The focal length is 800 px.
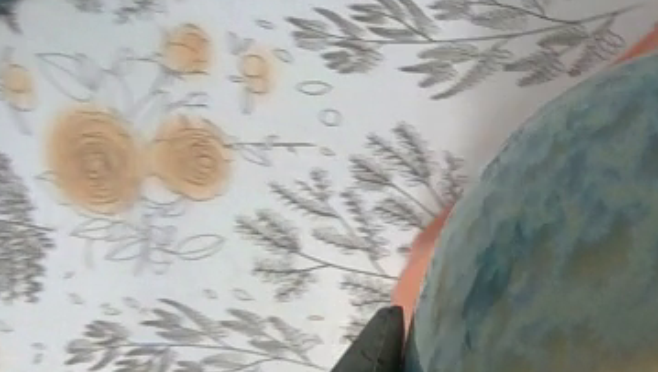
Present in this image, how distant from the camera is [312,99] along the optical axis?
10.76 inches

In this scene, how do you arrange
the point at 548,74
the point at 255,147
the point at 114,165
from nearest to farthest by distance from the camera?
1. the point at 548,74
2. the point at 255,147
3. the point at 114,165

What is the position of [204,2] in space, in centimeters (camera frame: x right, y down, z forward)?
(-4.1, -6.2, 28.2)

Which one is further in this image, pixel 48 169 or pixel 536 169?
pixel 48 169

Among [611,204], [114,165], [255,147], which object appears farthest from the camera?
[114,165]

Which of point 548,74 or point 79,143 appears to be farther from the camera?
point 79,143

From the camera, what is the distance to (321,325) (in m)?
0.29

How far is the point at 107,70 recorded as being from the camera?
0.988 feet

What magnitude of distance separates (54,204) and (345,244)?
4.67 inches

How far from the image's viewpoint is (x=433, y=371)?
0.311 ft

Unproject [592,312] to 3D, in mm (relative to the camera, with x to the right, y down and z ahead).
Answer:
(27, 13, 78)

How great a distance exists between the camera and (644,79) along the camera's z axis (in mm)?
98

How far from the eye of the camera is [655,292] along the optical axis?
7.5 cm

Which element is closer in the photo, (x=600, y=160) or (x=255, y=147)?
(x=600, y=160)

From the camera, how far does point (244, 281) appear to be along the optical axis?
0.29 meters

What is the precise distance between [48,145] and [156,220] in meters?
0.05

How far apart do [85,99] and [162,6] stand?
0.156ft

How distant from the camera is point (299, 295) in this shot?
28.8 centimetres

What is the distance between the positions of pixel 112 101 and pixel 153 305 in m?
0.08

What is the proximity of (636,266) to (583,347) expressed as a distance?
0.01 metres

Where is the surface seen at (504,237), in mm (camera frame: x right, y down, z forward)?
(21, 6, 94)

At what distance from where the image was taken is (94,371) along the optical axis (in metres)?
0.33
